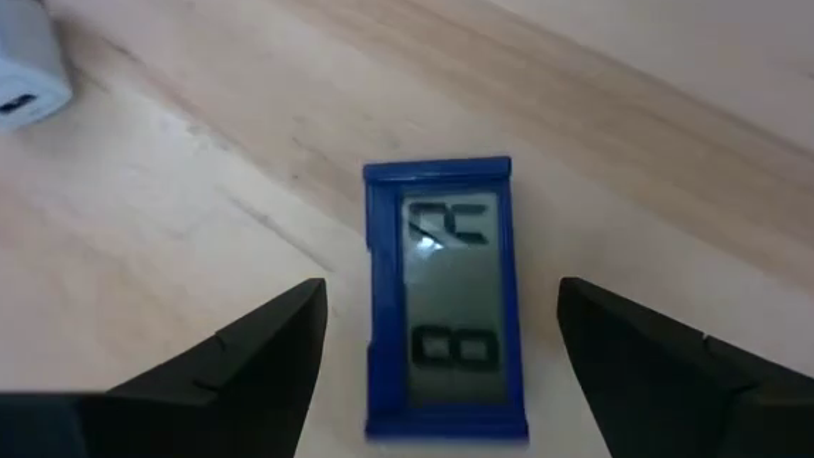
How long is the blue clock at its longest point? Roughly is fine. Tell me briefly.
The estimated length of the blue clock is 0.06m.
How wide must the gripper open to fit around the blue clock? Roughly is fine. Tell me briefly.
To grasp the blue clock, the gripper must open about 0.03m.
